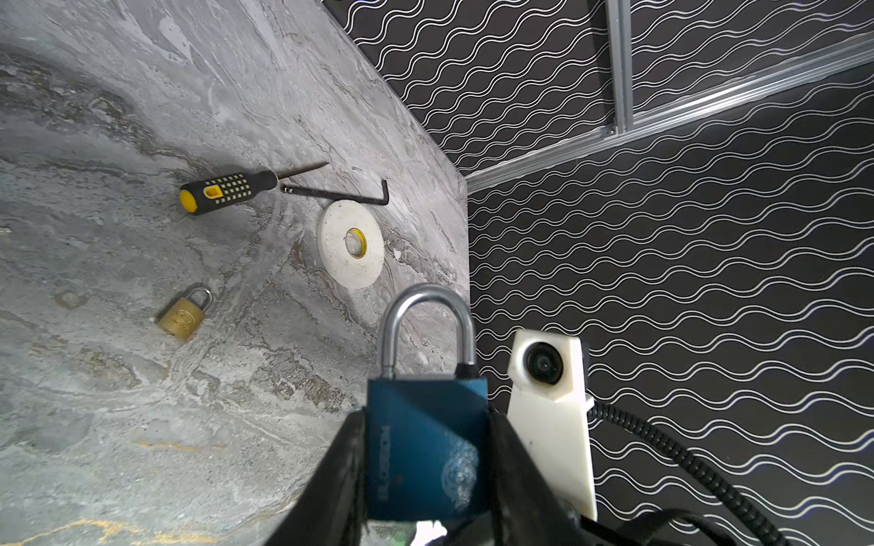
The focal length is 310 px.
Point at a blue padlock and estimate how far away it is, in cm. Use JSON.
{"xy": [426, 414], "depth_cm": 8.9}
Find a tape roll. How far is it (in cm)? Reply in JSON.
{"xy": [347, 219], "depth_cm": 42.6}
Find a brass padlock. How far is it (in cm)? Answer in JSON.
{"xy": [180, 321], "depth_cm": 24.5}
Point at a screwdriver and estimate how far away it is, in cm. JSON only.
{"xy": [207, 196], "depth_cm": 26.1}
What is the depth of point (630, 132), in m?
0.70
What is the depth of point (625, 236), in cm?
64.5
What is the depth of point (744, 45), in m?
0.54
